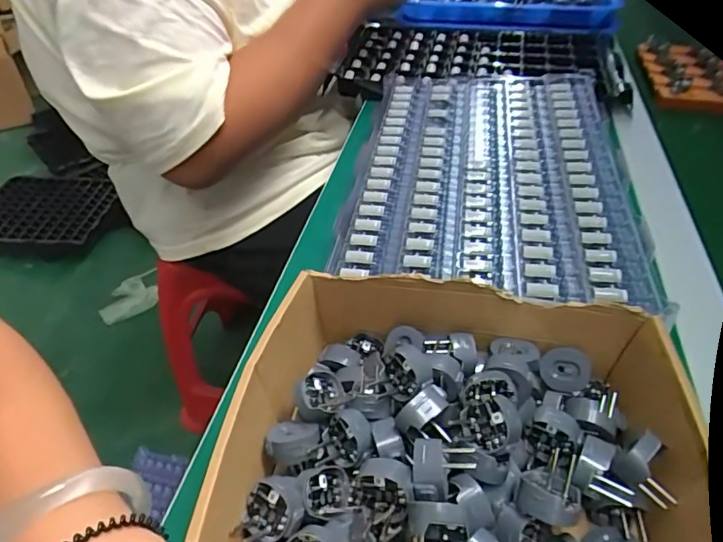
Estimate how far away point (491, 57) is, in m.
0.67
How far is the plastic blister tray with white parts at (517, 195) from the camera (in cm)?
47.1
